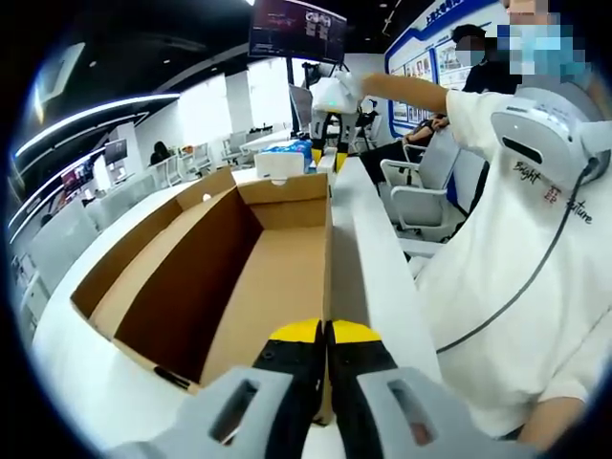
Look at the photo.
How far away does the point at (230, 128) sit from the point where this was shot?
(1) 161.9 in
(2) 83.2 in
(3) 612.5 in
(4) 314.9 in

(1) 161.9 in

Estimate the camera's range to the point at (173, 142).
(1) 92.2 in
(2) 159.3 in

(2) 159.3 in

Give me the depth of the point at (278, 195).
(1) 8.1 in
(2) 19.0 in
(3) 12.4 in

(3) 12.4 in

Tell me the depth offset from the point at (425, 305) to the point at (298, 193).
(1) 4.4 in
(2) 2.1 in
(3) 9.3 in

(1) 4.4 in

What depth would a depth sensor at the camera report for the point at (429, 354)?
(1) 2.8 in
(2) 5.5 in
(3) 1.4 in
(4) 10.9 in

(2) 5.5 in

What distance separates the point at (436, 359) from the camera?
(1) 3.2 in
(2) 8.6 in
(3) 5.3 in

(3) 5.3 in

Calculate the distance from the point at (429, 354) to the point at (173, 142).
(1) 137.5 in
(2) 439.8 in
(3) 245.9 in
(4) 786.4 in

(3) 245.9 in

